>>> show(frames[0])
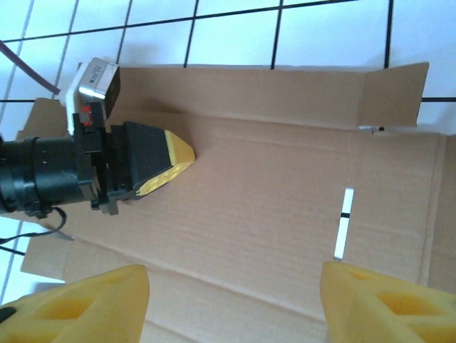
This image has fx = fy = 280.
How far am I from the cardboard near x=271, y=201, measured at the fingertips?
0.163 m.
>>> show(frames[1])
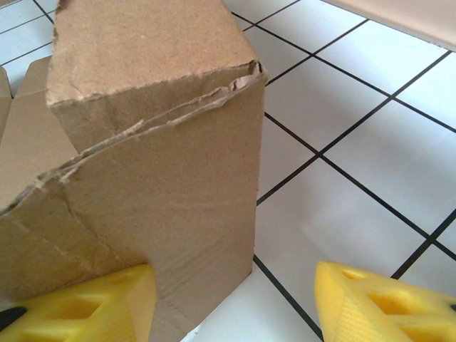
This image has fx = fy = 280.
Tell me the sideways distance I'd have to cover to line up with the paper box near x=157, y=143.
Left: 0.018 m.
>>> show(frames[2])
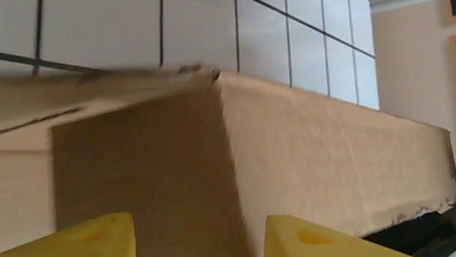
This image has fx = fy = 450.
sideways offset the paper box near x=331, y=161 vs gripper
Right: 0.045 m.
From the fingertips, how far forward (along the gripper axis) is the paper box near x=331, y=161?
0.054 m.
